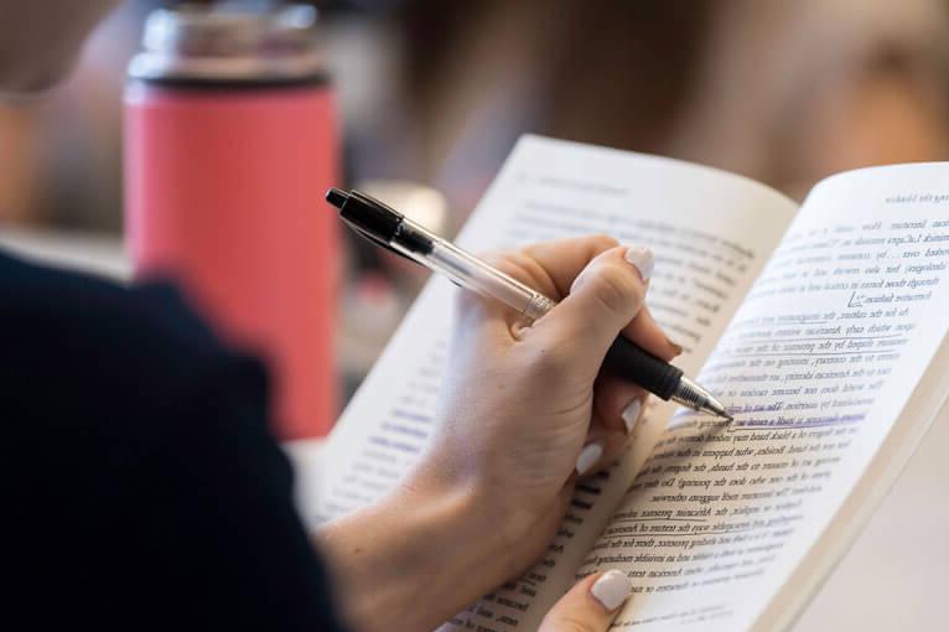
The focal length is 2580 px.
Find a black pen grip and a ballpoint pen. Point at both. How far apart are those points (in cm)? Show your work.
Black pen grip: at (642, 367), depth ≈ 79.3 cm
Ballpoint pen: at (509, 293), depth ≈ 80.2 cm
Difference in the image plane ≈ 4.7 cm
Depth difference = 80.2 - 79.3 = 0.9 cm
Distance = √(difference in the image plane² + depth difference²) = √(4.7² + 0.9²) = 4.8 cm
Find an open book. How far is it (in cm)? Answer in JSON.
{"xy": [763, 347], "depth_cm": 79.4}
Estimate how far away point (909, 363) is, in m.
0.732
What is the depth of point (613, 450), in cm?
81.4
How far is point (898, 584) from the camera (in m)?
1.044
